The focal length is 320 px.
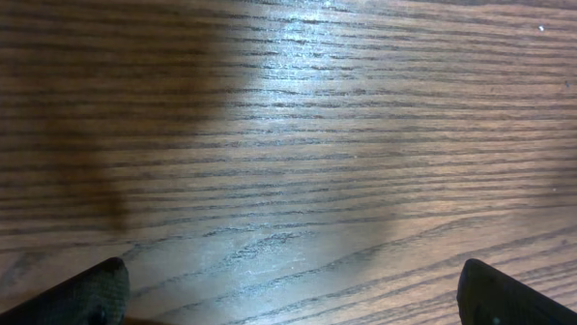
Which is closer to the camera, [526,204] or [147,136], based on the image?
[147,136]

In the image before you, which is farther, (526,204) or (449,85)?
(526,204)

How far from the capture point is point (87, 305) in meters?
0.075

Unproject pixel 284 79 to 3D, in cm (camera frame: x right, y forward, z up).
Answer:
(-0.1, 10.0, 2.6)

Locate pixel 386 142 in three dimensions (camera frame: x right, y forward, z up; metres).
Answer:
(0.036, 0.115, 0.007)

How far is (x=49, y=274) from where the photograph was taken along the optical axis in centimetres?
10.7

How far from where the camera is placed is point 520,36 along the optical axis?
0.362 feet

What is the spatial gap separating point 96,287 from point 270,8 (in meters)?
0.090

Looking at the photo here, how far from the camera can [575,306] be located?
17.1cm

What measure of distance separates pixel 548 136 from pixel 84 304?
17.1cm

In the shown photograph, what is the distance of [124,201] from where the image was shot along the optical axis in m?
0.103

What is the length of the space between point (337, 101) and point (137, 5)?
0.065 meters

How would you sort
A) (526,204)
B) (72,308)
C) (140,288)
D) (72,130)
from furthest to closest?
1. (526,204)
2. (140,288)
3. (72,130)
4. (72,308)

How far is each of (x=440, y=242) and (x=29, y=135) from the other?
15.5cm

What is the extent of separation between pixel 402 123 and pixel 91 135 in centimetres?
10.3

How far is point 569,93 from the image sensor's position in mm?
123

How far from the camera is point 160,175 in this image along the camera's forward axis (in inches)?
4.04

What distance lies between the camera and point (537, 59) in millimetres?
115

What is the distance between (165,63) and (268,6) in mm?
34

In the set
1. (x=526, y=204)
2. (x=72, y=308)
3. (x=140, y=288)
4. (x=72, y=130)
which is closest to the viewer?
(x=72, y=308)

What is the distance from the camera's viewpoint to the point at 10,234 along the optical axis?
100 mm

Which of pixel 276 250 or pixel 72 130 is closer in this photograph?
pixel 72 130

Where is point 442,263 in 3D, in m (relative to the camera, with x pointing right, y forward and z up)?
(0.070, 0.141, -0.046)
